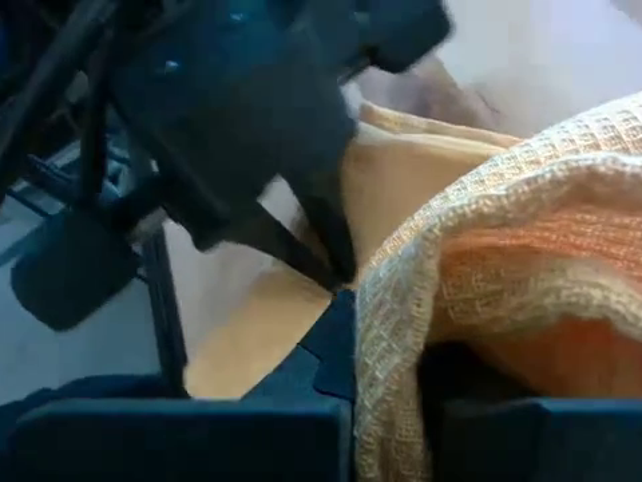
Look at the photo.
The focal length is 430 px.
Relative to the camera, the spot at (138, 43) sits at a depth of 5.0 inches.
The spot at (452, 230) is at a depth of 2.9 inches.
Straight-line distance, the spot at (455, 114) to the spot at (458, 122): 0.2 inches.
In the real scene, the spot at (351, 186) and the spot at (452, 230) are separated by 5.4 inches, point to point.
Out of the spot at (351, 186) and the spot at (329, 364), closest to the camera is the spot at (329, 364).
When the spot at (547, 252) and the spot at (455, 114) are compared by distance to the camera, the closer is the spot at (547, 252).
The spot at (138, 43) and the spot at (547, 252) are 4.8 inches apart.
